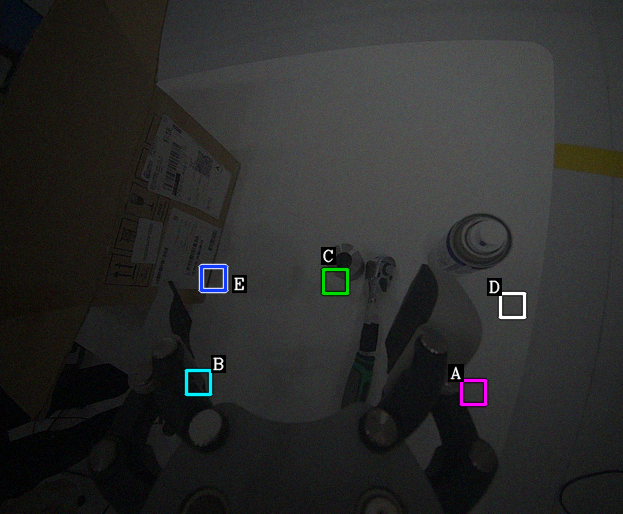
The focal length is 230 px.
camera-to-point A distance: 241 mm.
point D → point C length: 194 mm.
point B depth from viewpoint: 78 mm.
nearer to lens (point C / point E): Point C.
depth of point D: 238 mm.
